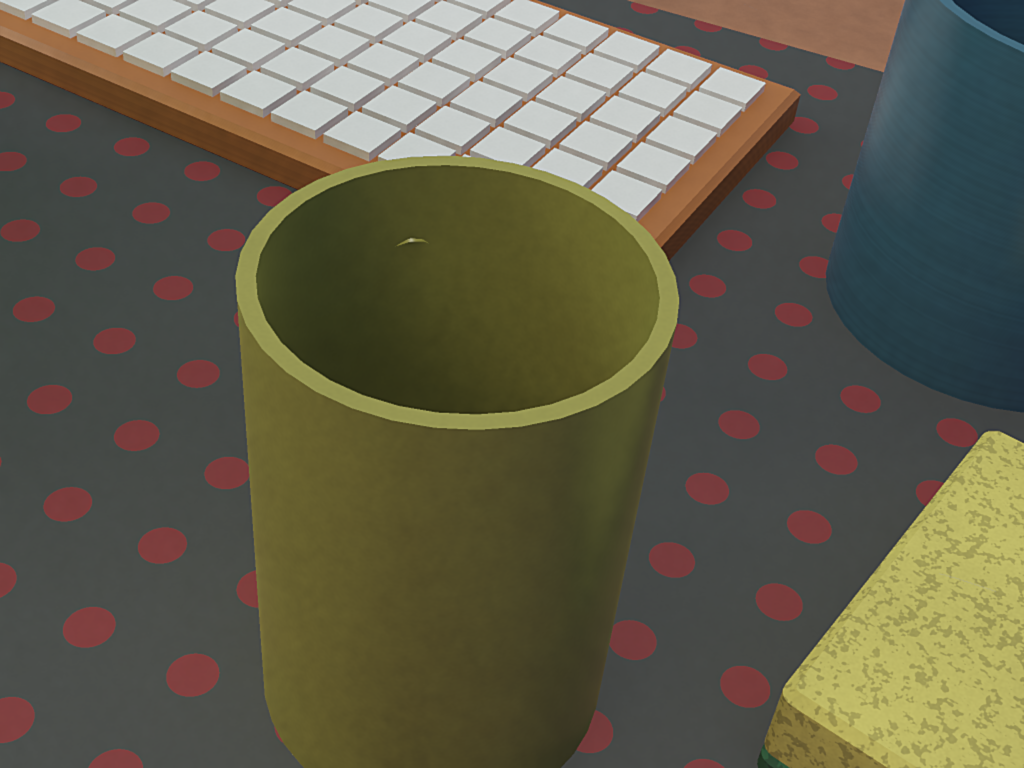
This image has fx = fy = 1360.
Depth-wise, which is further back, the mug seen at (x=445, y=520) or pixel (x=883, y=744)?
Pixel (x=883, y=744)
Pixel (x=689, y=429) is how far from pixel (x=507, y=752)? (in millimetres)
Roughly 117 mm
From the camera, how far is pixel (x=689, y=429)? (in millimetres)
Roughly 335 mm
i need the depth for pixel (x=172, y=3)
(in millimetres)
Roughly 441 mm
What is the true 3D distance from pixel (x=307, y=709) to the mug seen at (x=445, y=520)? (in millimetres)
Roughly 65 mm
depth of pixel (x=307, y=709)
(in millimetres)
Roughly 242 mm
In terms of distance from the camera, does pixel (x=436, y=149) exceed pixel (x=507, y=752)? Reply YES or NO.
YES
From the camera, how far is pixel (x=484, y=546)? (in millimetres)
Roughly 201 mm
